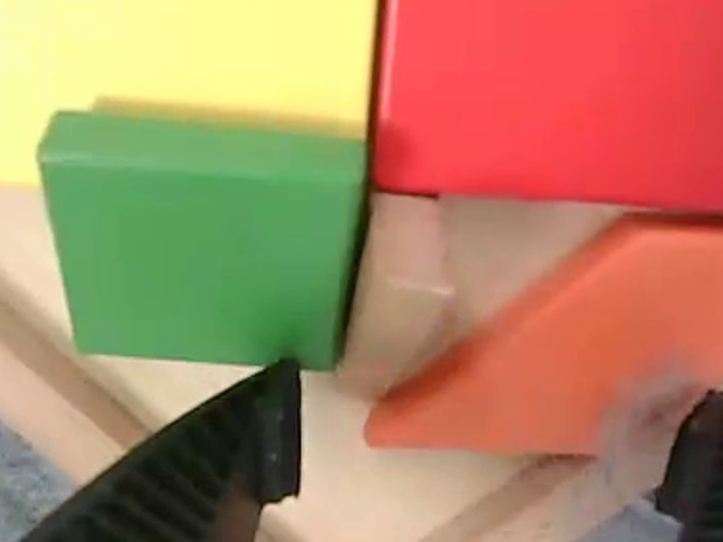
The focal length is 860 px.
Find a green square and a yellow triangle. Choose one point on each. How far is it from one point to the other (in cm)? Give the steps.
Green square: at (206, 236), depth ≈ 10.3 cm
Yellow triangle: at (186, 6), depth ≈ 10.1 cm
Gap across the image ≈ 2.7 cm
Depth gap = 10.3 - 10.1 = 0.2 cm
Straight-line distance = √(gap across the image² + depth gap²) = √(2.7² + 0.2²) = 2.7 cm
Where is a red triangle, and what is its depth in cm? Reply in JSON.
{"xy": [589, 25], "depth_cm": 10.1}
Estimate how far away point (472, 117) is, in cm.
10.5
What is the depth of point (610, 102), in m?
0.105
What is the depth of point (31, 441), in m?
0.123
